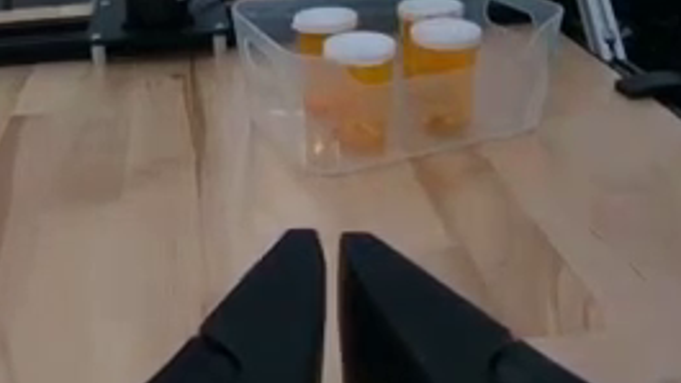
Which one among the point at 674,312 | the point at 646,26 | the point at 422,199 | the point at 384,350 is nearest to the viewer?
the point at 384,350

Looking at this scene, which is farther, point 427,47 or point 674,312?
point 427,47

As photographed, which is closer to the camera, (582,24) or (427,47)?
(427,47)

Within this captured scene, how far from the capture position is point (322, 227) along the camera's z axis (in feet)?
1.53

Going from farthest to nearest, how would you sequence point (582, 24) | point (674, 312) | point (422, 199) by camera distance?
point (582, 24)
point (422, 199)
point (674, 312)

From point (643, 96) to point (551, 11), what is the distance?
0.375ft

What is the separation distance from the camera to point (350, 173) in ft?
1.71

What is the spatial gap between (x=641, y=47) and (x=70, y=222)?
54.7cm

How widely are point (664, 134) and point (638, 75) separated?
81 mm

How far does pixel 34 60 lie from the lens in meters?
0.71

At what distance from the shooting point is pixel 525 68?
532 millimetres

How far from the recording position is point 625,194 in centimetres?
49.8

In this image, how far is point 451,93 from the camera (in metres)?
0.52

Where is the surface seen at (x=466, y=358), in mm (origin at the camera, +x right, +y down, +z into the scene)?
(10, 14, 73)

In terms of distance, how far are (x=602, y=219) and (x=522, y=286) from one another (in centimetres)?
8.6

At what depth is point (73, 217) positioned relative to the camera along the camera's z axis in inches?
18.90

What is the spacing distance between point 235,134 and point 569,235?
0.23 metres

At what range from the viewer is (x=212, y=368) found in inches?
2.72

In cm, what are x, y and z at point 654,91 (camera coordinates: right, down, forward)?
(22.5, -7.3, 61.8)

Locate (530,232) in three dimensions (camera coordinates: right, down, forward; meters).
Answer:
(0.101, 0.021, 0.460)

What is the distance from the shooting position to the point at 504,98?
1.769 ft

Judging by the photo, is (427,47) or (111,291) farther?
(427,47)

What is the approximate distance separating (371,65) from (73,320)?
217 mm
